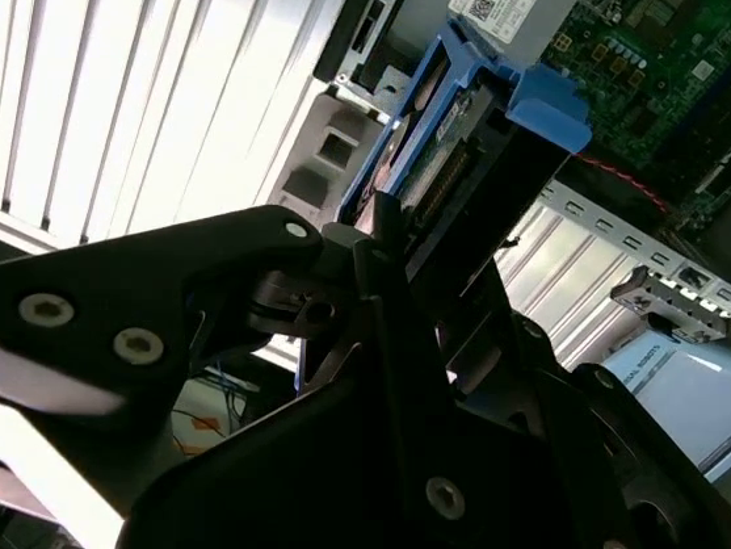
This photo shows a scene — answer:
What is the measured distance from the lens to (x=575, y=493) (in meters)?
0.075

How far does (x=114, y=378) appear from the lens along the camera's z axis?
6.5cm

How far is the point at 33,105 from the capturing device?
471 millimetres

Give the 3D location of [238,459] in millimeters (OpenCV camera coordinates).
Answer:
(-16, 23, 65)

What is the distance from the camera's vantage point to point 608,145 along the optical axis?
0.430 meters

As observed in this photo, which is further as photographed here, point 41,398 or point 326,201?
point 326,201

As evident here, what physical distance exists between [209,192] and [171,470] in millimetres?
467

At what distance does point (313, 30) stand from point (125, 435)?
1.352ft

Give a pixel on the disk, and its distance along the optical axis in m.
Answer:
(452,158), 0.134 m

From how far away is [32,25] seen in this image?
436 millimetres

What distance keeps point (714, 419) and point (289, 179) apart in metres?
0.530

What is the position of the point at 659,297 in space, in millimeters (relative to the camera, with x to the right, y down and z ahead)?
(212, 16, 366)

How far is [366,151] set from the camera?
0.461m

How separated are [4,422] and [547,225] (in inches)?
18.81

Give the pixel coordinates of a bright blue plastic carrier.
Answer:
(547, 105)

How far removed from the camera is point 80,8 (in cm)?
42.5

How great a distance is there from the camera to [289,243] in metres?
0.104

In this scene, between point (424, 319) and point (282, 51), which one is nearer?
point (424, 319)

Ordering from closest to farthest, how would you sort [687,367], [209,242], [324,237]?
1. [209,242]
2. [324,237]
3. [687,367]
